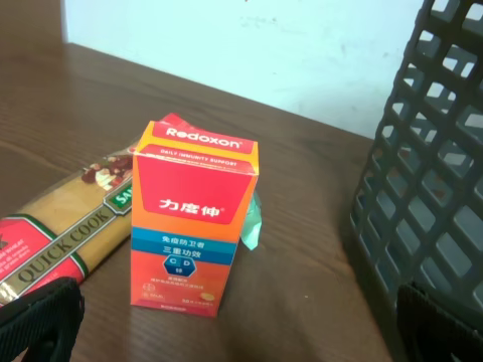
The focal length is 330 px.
Q: right or left: where does the orange Redoxon box near (195,167) have to go to get to the long pasta packet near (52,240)?
A. left
B. right
A: A
Q: For moving the long pasta packet to the orange Redoxon box near (195,167), state the direction in the image: up or down.
A. down
B. up
A: B
Q: Would you say the orange Redoxon box near (195,167) is wider than 0.2 meters?
A. Yes
B. No
A: B
